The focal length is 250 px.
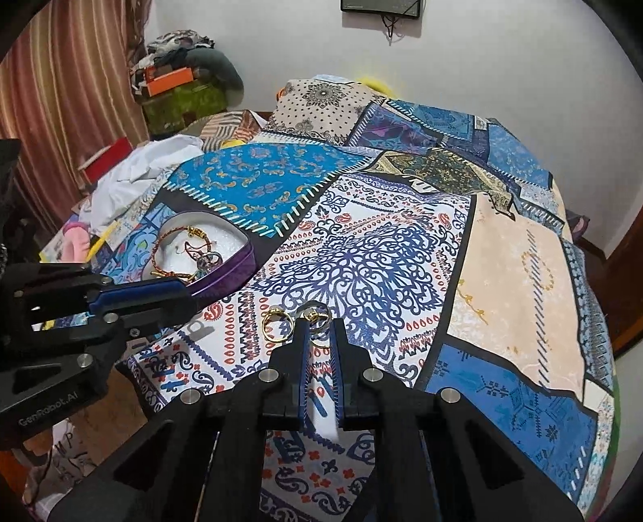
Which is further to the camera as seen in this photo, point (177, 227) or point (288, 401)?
point (177, 227)

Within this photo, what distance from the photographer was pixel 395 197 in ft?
0.881

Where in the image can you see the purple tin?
(229, 273)

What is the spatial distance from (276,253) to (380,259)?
0.339ft

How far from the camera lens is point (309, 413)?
0.342ft

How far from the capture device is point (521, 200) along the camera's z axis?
1.232ft

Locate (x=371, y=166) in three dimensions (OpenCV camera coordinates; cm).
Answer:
(7.9, -14.7, 36.9)

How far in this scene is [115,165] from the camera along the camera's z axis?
792 mm

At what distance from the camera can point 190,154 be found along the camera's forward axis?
2.450 feet

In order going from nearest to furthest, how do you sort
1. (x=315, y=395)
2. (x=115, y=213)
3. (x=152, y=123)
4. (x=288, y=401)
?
(x=288, y=401) → (x=315, y=395) → (x=115, y=213) → (x=152, y=123)

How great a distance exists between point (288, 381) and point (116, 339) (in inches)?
3.00

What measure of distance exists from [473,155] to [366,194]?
411 mm

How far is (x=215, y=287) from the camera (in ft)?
0.595

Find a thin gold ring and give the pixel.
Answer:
(276, 323)

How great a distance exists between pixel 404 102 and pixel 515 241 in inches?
21.43

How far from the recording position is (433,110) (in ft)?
2.033

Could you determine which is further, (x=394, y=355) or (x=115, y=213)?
(x=115, y=213)

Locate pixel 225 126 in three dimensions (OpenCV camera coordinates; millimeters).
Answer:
(-394, -565, 885)

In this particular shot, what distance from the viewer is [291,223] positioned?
0.254 meters
